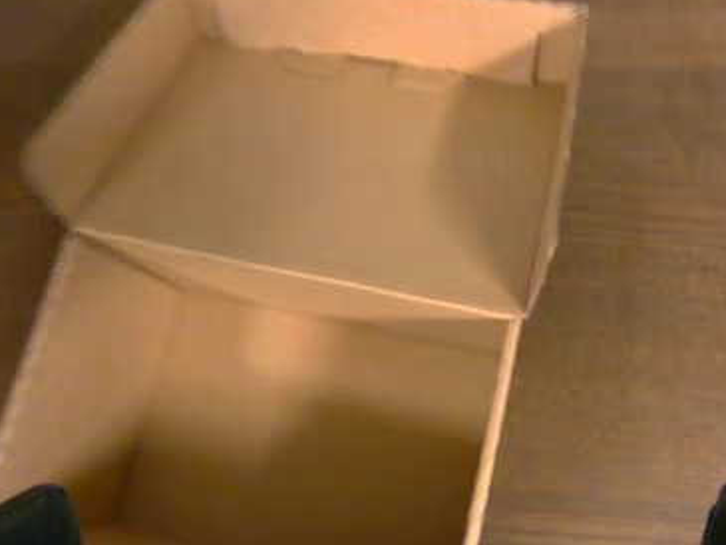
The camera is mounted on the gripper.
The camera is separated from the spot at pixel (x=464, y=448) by 32.7 cm.
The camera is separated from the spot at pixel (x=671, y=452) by 30.5 cm.
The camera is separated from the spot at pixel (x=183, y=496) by 35.3 cm.
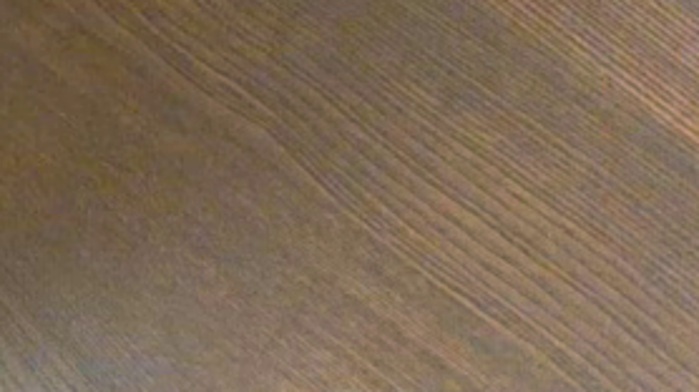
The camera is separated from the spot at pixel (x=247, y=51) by 37.5 cm.
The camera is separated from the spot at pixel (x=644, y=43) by 35.8 cm.
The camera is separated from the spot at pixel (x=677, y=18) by 35.9 cm.
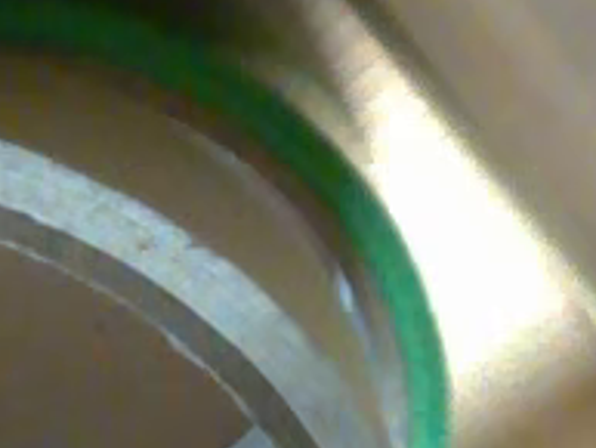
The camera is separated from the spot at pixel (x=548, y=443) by 16.0 cm.
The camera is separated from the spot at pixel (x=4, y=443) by 15.3 cm.
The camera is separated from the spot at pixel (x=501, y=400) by 15.7 cm.
